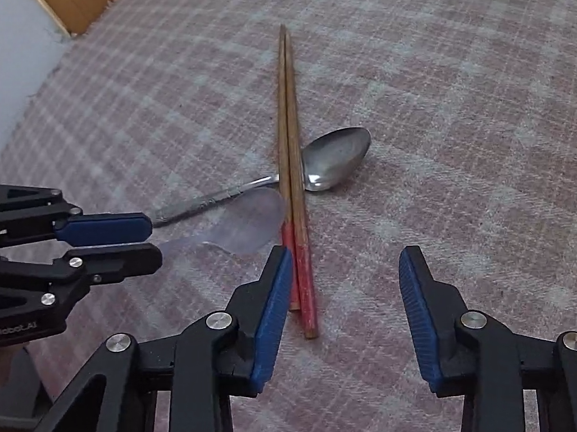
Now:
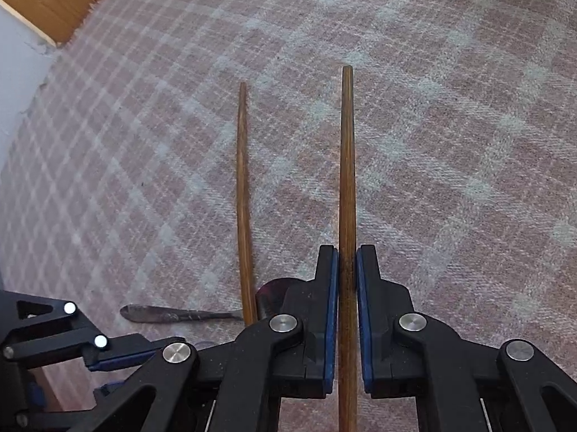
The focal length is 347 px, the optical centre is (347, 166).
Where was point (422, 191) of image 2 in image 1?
[430, 71]
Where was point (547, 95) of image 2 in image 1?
[509, 16]
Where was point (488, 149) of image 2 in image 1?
[472, 45]
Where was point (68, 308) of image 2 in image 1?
moved
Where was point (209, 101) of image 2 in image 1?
[246, 41]
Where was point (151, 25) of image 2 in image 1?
[180, 5]
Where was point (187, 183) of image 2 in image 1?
[227, 95]
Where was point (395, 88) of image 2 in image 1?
[400, 18]
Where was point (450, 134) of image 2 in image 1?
[444, 39]
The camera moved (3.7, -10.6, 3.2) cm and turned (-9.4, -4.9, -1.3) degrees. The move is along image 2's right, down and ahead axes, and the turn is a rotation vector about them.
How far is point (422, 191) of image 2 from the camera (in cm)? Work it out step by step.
Same point in image 1: (430, 71)
Lens distortion: small
Corrected for the turn = (430, 71) rotated by (9.4, 4.9, 1.3) degrees = (471, 5)
Disparity in y = 5 − 191 = -186 px
Pixels from centre = 5 − 166 = -161 px
Depth = (focal length × move down − pixels from centre × move ahead) / disparity = (347 × (-10.6) − (-161) × 3.2) / (-186) = (-3678.2 − (-515.2)) / (-186) = -3163 / (-186) = 17.0 cm
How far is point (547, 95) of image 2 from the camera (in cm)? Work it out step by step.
Same point in image 1: (509, 16)
Lens distortion: too large to triangulate
Depth by eye ≈ 15.9 cm
